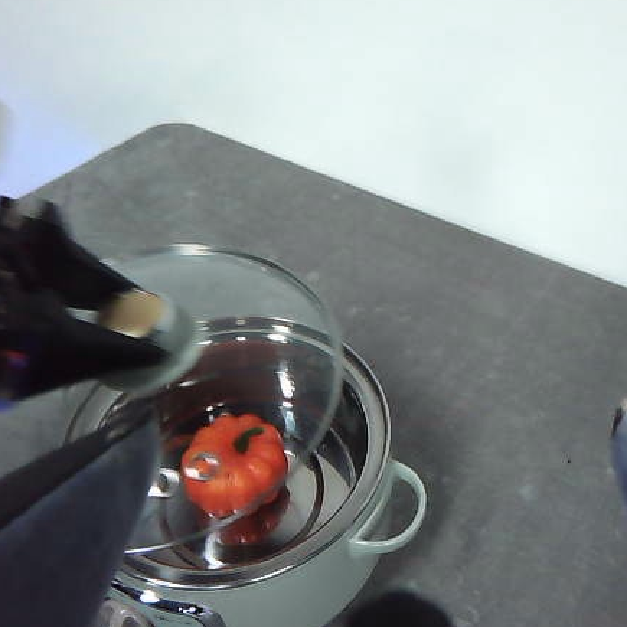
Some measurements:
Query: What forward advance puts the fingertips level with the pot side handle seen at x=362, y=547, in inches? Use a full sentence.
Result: For the fingertips to be even with the pot side handle seen at x=362, y=547, the arm must advance 9.1 in.
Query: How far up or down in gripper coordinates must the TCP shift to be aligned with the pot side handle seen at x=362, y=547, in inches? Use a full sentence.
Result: The up/down offset of the pot side handle seen at x=362, y=547 from the tool axis, in the gripper frame, is 9.5 in down.
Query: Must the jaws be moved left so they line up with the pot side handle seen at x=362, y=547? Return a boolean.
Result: true
